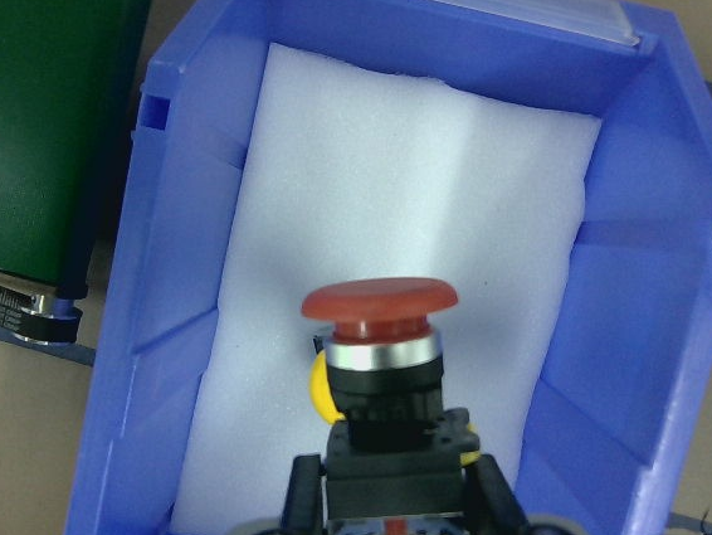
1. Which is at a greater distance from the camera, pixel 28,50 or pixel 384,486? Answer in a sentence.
Measured from the camera, the farther of pixel 28,50 and pixel 384,486 is pixel 28,50.
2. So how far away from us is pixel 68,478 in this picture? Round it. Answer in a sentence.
The range from the camera to pixel 68,478 is 33 cm.
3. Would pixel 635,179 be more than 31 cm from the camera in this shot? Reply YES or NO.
NO
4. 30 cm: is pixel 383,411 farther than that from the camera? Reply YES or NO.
NO
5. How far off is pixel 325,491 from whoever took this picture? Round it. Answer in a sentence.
Relative to the camera, pixel 325,491 sits at a depth of 14 cm.
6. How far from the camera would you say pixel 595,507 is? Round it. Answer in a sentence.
Pixel 595,507 is at a depth of 21 cm.
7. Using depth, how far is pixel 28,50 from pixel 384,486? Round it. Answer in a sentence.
From pixel 28,50 to pixel 384,486 it is 23 cm.
